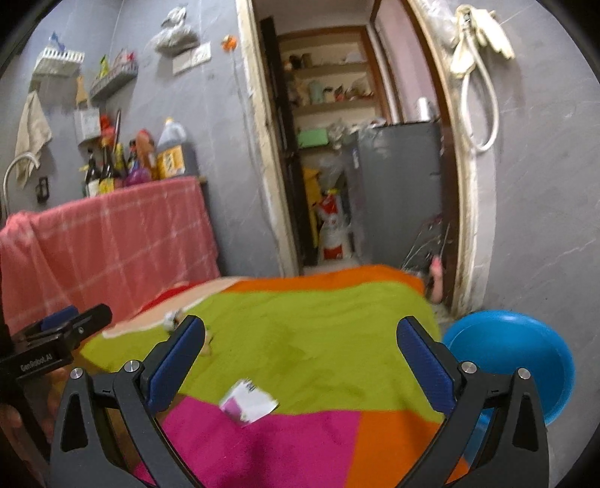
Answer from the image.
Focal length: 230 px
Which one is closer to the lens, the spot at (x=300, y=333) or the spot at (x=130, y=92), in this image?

Between the spot at (x=300, y=333) and the spot at (x=130, y=92), the one that comes first in depth is the spot at (x=300, y=333).

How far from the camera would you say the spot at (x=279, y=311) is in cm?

From where the picture was taken, the spot at (x=279, y=311) is about 31.6 centimetres away.

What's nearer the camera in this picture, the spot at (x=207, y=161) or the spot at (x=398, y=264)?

Of the spot at (x=207, y=161) and the spot at (x=398, y=264), nearest the camera position is the spot at (x=207, y=161).

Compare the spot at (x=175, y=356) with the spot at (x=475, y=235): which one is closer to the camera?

When the spot at (x=175, y=356) and the spot at (x=475, y=235) are compared by distance to the camera, the closer is the spot at (x=175, y=356).

